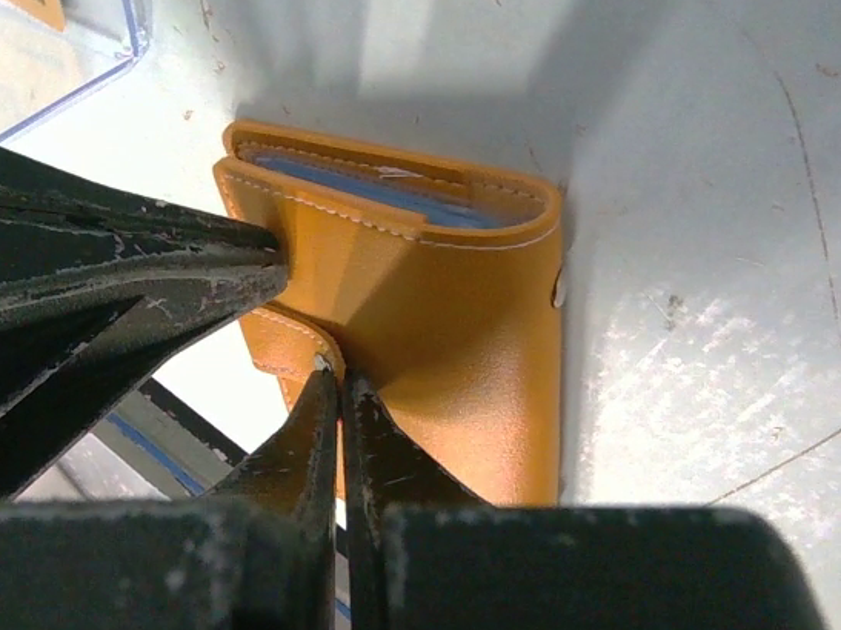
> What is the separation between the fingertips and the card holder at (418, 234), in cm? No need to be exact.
5cm.
